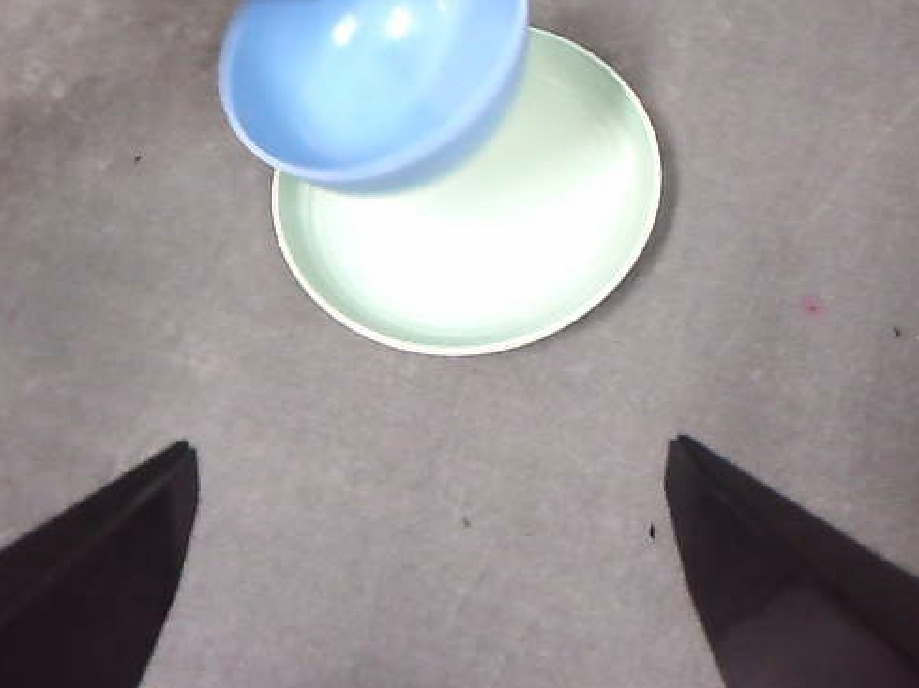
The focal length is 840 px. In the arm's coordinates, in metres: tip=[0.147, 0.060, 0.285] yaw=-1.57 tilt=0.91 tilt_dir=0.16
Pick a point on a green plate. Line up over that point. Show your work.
Green plate: at (481, 261)
Spot straight below the gripper: (550, 652)
Offset right in the image: about -0.023 m
Offset up in the image: about 0.181 m
Image right, in the arm's axes = (cos(yaw), sin(yaw)) = (cos(-1.57), sin(-1.57)) = (0.001, -1.000)
Image up, in the arm's axes = (-sin(yaw), cos(yaw)) = (1.000, 0.001)
Move = offset right * image right + offset up * image up = -0.023 * (0.001, -1.000) + 0.181 * (1.000, 0.001) = (0.181, 0.023) m
Target = tip + move = (0.147, 0.060) + (0.181, 0.023) = (0.328, 0.083) m
Distance to move = sqrt(0.181^2 + 0.023^2) = 0.182 m
Lined up before moving (within 0.02 m)? 0.182 >= 0.02, so no
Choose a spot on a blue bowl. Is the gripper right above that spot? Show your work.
Blue bowl: at (368, 83)
Spot straight below the gripper: (550, 652)
Offset right in the image: about -0.069 m
Offset up in the image: about 0.248 m
Image right, in the arm's axes = (cos(yaw), sin(yaw)) = (cos(-1.57), sin(-1.57)) = (0.001, -1.000)
Image up, in the arm's axes = (-sin(yaw), cos(yaw)) = (1.000, 0.001)
Move = offset right * image right + offset up * image up = -0.069 * (0.001, -1.000) + 0.248 * (1.000, 0.001) = (0.248, 0.069) m
Target = tip + move = (0.147, 0.060) + (0.248, 0.069) = (0.395, 0.129) m
Distance to move = sqrt(0.248^2 + 0.069^2) = 0.257 m
Lined up (within 0.02 m)? 0.257 >= 0.02, so no
